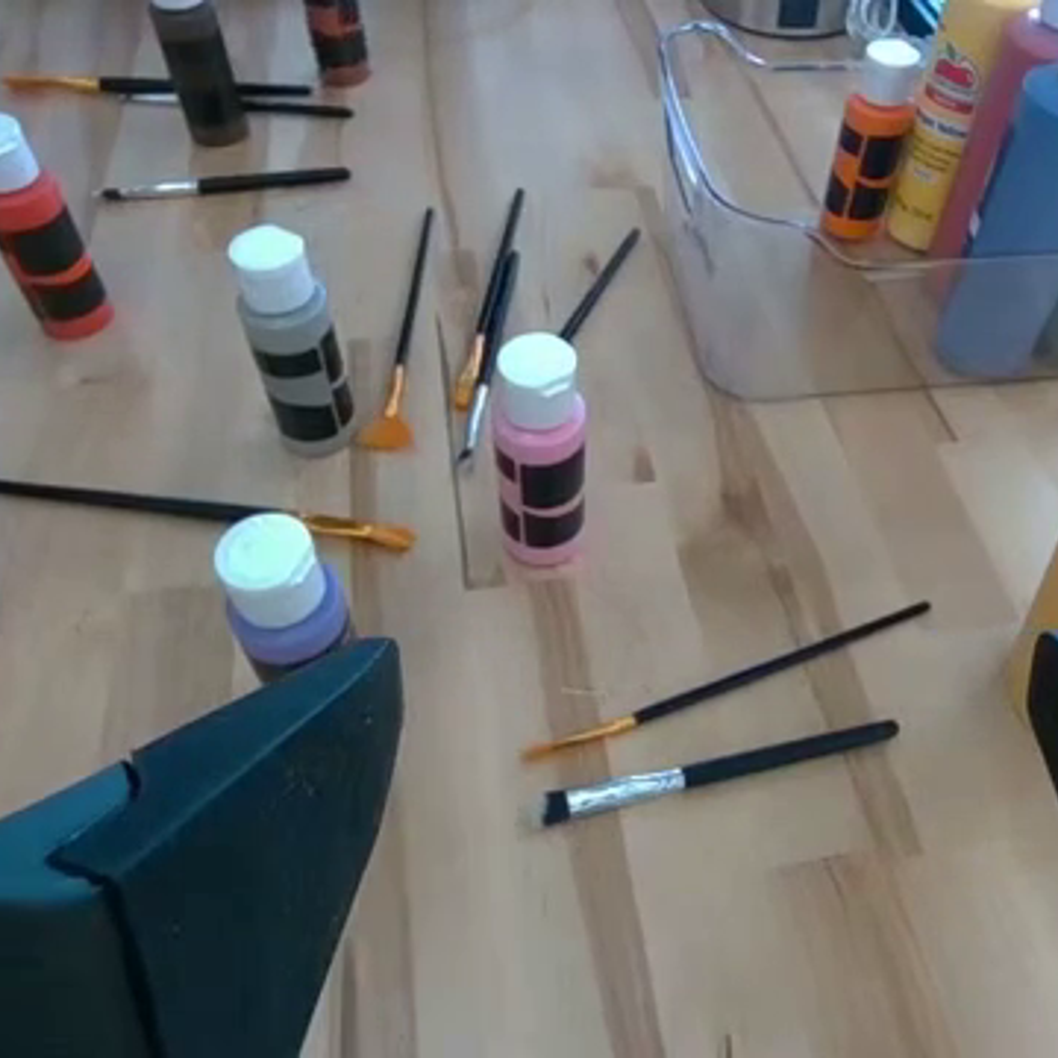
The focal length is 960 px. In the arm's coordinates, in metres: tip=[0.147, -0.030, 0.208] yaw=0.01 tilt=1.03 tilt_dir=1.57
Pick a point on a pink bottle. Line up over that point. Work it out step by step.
Pink bottle: pixel (539, 445)
Where the gripper would land: (670, 1049)
Gap right in the picture ~ -0.046 m
Gap up in the picture ~ 0.174 m
Picture right, in the arm's axes = (cos(yaw), sin(yaw)) = (cos(0.01), sin(0.01)) = (1.000, 0.010)
Picture up, in the arm's axes = (-sin(yaw), cos(yaw)) = (-0.010, 1.000)
Move = gap right * picture right + gap up * picture up = -0.046 * (1.000, 0.010) + 0.174 * (-0.010, 1.000) = (-0.048, 0.174) m
New position = tip + move = (0.147, -0.030) + (-0.048, 0.174) = (0.099, 0.144) m
Distance to move = sqrt((-0.048)**2 + 0.174**2) = 0.180 m
Lined up before moving (within 0.02 m)? 0.180 >= 0.02, so no
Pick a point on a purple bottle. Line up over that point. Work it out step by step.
Purple bottle: pixel (280, 589)
Where the gripper would land: (670, 1049)
Gap right in the picture ~ -0.110 m
Gap up in the picture ~ 0.095 m
Picture right, in the arm's axes = (cos(yaw), sin(yaw)) = (cos(0.01), sin(0.01)) = (1.000, 0.010)
Picture up, in the arm's axes = (-sin(yaw), cos(yaw)) = (-0.010, 1.000)
Move = gap right * picture right + gap up * picture up = -0.110 * (1.000, 0.010) + 0.095 * (-0.010, 1.000) = (-0.111, 0.094) m
New position = tip + move = (0.147, -0.030) + (-0.111, 0.094) = (0.036, 0.064) m
Distance to move = sqrt((-0.111)**2 + 0.094**2) = 0.145 m
Lined up before moving (within 0.02 m)? 0.145 >= 0.02, so no
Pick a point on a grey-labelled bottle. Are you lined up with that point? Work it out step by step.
Grey-labelled bottle: pixel (292, 336)
Where the gripper would land: (670, 1049)
Gap right in the picture ~ -0.145 m
Gap up in the picture ~ 0.230 m
Picture right, in the arm's axes = (cos(yaw), sin(yaw)) = (cos(0.01), sin(0.01)) = (1.000, 0.010)
Picture up, in the arm's axes = (-sin(yaw), cos(yaw)) = (-0.010, 1.000)
Move = gap right * picture right + gap up * picture up = -0.145 * (1.000, 0.010) + 0.230 * (-0.010, 1.000) = (-0.147, 0.229) m
New position = tip + move = (0.147, -0.030) + (-0.147, 0.229) = (0.000, 0.199) m
Distance to move = sqrt((-0.147)**2 + 0.229**2) = 0.272 m
Lined up (within 0.02 m)? 0.272 >= 0.02, so no
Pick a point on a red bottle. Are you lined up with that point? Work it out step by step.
Red bottle: pixel (24, 224)
Where the gripper would land: (670, 1049)
Gap right in the picture ~ -0.276 m
Gap up in the picture ~ 0.299 m
Picture right, in the arm's axes = (cos(yaw), sin(yaw)) = (cos(0.01), sin(0.01)) = (1.000, 0.010)
Picture up, in the arm's axes = (-sin(yaw), cos(yaw)) = (-0.010, 1.000)
Move = gap right * picture right + gap up * picture up = -0.276 * (1.000, 0.010) + 0.299 * (-0.010, 1.000) = (-0.279, 0.296) m
New position = tip + move = (0.147, -0.030) + (-0.279, 0.296) = (-0.132, 0.266) m
Distance to move = sqrt((-0.279)**2 + 0.296**2) = 0.407 m
Lined up (within 0.02 m)? 0.407 >= 0.02, so no
